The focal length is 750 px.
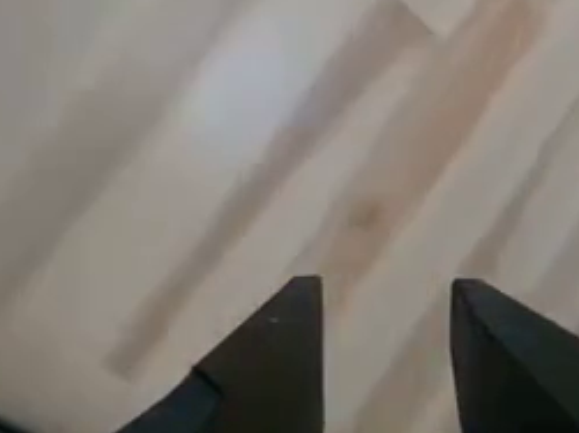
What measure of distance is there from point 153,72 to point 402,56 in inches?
5.07

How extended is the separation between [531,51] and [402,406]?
0.211 meters

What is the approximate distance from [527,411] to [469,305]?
2.2 cm

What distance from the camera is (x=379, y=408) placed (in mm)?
418

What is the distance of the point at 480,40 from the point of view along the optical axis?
0.397 m

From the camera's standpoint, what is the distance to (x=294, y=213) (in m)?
0.384

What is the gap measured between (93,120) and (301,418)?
0.295 metres

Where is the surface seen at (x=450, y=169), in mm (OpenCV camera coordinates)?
(89, -26, 405)

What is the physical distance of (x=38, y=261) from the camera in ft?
1.157

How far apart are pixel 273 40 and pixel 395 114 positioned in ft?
0.250

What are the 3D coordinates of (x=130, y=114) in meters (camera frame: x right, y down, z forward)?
(-0.074, -0.048, 0.353)

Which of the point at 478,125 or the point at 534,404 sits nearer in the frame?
the point at 534,404

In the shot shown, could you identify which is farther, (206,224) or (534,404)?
(206,224)

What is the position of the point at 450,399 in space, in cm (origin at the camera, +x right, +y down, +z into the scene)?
(9.3, 10.5, 43.0)

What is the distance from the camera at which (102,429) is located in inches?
14.77

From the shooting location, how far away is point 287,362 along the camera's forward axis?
7.8 centimetres

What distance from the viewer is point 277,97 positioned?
0.371 metres

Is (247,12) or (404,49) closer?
(247,12)

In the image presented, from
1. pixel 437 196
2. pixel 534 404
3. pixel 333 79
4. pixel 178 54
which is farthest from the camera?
pixel 437 196

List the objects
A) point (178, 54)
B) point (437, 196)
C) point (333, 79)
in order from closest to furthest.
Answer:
point (178, 54) → point (333, 79) → point (437, 196)

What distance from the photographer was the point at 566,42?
41.2cm

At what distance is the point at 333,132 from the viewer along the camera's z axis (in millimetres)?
382

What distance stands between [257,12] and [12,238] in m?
0.156
